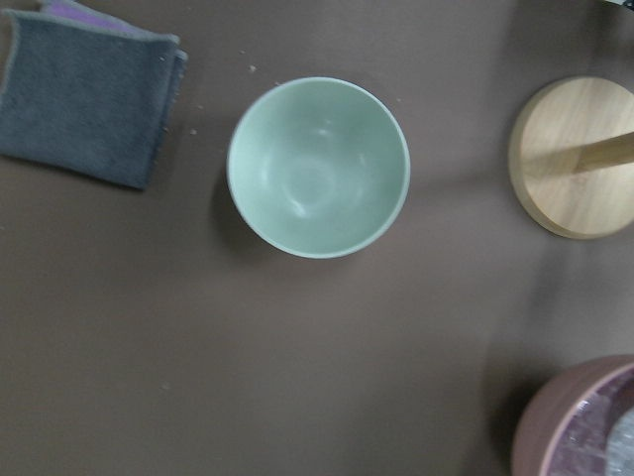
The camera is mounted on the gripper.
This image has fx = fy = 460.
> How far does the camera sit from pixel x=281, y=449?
38.7 centimetres
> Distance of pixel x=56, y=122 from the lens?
35.4 centimetres
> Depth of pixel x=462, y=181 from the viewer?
41.1 centimetres
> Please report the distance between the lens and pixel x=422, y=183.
40.5 centimetres
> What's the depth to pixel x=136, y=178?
36.2 centimetres
